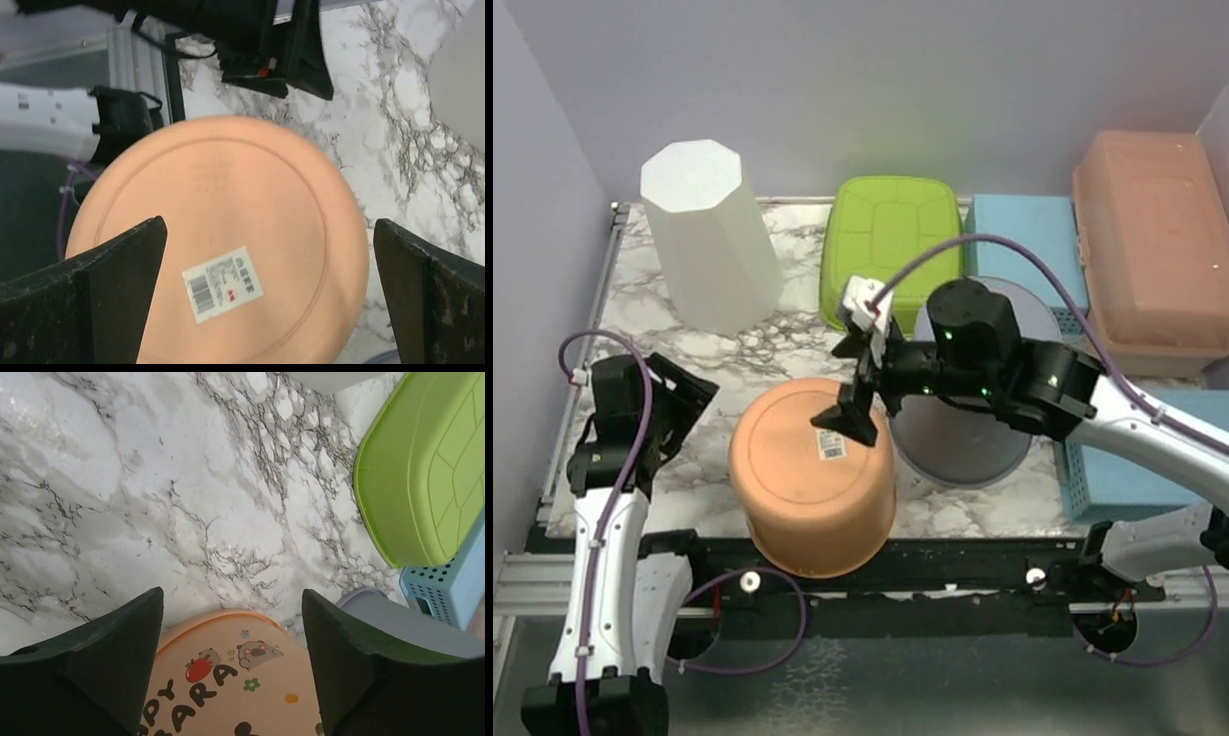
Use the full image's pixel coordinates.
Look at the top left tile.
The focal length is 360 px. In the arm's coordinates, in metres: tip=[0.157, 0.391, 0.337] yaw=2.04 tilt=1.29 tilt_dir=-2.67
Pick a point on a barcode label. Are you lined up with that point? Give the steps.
Barcode label: pixel (223, 285)
Where the gripper would land if lowered vertically: (275, 265)
Error right in the image ≈ -0.032 m
Error up in the image ≈ -0.012 m
Image right, in the arm's axes = (cos(yaw), sin(yaw)) = (cos(2.04), sin(2.04)) = (-0.452, 0.892)
Image up, in the arm's axes = (-sin(yaw), cos(yaw)) = (-0.892, -0.452)
Move = error right × image right + error up × image up = -0.032 × (-0.452, 0.892) + (-0.012) × (-0.892, -0.452) = (0.025, -0.023) m
Goal = tip + move = (0.157, 0.391) + (0.025, -0.023) = (0.182, 0.368) m
Length of the move = √(0.025² + (-0.023)²) = 0.034 m
Lined up (within 0.02 m)? 0.034 ≥ 0.02, so no
